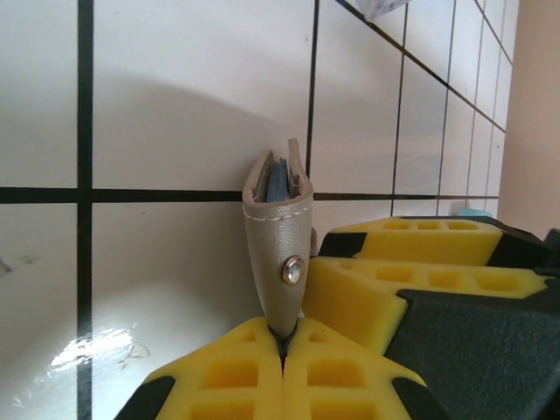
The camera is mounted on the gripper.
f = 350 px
Gripper aimed at the grey card holder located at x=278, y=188, within 1.9 inches? Reply YES or NO. YES
